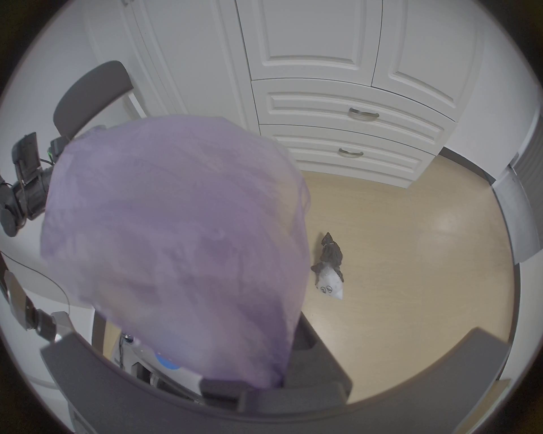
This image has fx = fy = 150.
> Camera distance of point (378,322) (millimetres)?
384 mm.
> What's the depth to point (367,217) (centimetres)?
58.3 cm.
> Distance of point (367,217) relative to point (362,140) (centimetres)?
33.1 cm.
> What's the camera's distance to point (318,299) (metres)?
0.461 m.
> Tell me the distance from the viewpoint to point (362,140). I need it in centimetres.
49.1 cm.
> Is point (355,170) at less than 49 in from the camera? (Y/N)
Y.
